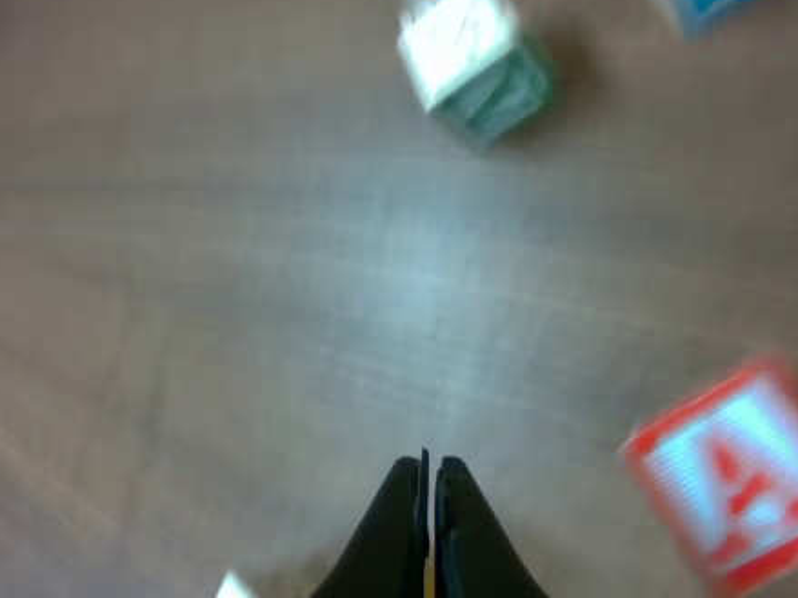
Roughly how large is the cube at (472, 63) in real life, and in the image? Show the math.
Actual size ≈ 4.1 cm
Edge pixels: (432, 2), (514, 127)
Apparent size = √((514 - 432)² + (127 - 2)²) = 149 px
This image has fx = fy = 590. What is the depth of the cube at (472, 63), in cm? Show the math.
Distance = focal length · actual size / apparent size = 590 · 4.1 / 149 = 16.2 cm
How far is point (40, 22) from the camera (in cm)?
40.4
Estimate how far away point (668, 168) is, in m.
0.149
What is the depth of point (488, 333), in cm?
16.5
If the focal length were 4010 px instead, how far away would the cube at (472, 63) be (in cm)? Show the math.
Distance = focal length · actual size / apparent size = 4010 · 4.1 / 149 = 110.3 cm
